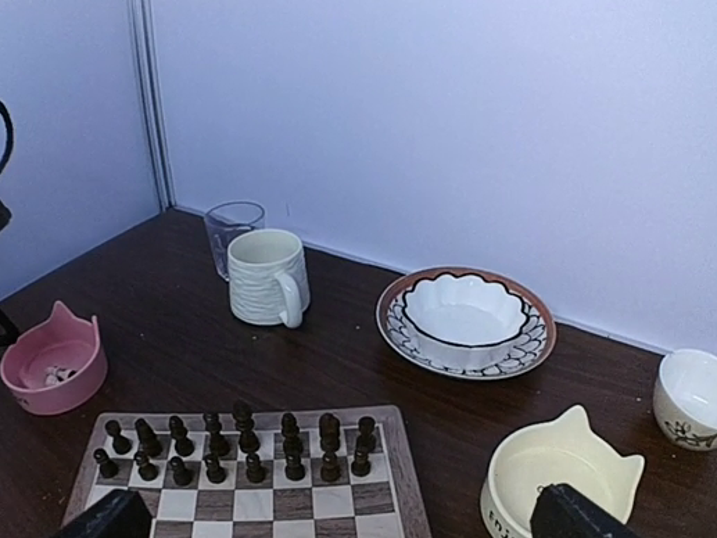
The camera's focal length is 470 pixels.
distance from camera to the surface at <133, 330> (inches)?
21 in.
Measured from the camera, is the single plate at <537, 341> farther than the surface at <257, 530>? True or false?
True.
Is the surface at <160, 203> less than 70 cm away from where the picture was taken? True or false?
False.
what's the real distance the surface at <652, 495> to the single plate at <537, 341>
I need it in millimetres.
206 mm.
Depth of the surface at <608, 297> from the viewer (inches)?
22 in.
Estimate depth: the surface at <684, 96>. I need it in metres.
0.41 m.
